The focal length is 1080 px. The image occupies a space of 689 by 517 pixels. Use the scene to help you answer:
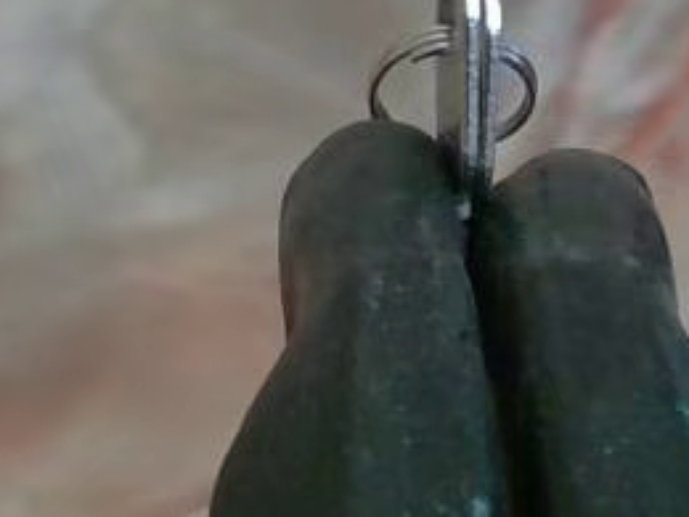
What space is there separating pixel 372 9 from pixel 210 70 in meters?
0.052

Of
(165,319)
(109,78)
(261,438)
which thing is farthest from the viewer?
(165,319)

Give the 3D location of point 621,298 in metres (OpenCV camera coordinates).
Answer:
(0.018, 0.003, 0.072)

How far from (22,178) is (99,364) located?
0.060 metres

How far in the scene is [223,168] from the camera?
0.258 meters

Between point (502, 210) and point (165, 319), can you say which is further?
point (165, 319)

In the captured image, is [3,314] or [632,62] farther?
[632,62]

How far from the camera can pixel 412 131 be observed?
99mm

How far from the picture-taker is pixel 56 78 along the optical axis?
21.1cm

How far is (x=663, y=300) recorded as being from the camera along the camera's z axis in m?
0.075

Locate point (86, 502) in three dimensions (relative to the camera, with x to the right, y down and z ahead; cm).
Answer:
(-6.6, 6.1, 28.4)

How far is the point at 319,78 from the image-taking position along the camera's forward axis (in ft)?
0.878

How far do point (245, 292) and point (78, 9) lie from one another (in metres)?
0.103

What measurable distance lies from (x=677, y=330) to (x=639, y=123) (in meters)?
0.373

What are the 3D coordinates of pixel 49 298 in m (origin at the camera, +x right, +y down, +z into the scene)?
(-0.064, 0.008, 0.239)

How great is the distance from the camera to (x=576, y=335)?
69 mm

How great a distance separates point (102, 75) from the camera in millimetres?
219

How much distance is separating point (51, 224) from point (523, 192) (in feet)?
0.523

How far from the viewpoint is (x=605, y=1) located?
14.14 inches

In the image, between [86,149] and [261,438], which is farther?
[86,149]

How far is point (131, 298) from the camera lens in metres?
0.258

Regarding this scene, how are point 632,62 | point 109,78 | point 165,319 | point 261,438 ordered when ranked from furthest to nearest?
point 632,62 → point 165,319 → point 109,78 → point 261,438

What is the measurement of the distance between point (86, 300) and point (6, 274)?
0.080 feet
